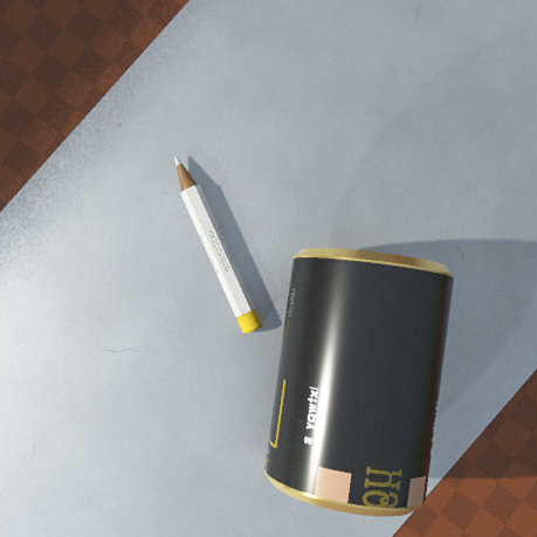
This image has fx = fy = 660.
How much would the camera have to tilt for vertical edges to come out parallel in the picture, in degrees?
85
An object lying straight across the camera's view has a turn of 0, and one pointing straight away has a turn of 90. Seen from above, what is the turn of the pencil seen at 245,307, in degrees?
66
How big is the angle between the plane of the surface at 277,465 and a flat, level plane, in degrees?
65
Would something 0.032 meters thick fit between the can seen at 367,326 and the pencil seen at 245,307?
no
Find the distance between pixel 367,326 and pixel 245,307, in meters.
0.080
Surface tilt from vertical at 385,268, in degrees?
85
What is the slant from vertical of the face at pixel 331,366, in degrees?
61
